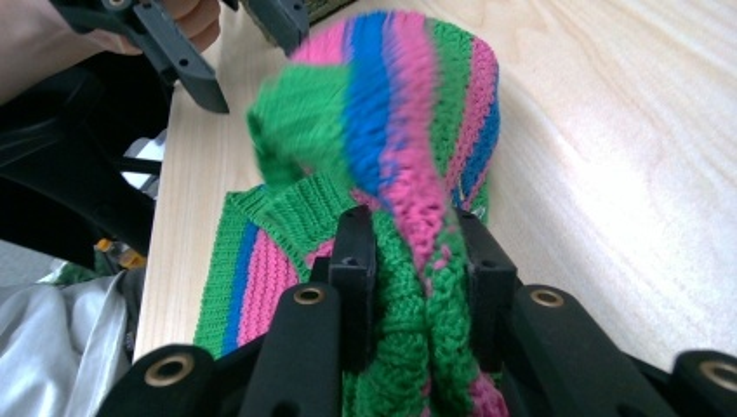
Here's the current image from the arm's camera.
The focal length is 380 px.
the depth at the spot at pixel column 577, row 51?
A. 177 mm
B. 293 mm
A. 177 mm
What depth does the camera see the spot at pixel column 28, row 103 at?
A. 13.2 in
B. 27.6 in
A. 13.2 in
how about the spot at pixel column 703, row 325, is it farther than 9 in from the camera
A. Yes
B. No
B. No
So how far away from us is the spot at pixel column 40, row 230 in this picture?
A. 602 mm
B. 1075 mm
B. 1075 mm
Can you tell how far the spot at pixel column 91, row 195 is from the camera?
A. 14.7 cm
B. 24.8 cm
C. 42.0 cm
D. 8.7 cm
C. 42.0 cm
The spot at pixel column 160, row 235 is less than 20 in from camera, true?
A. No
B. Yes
B. Yes
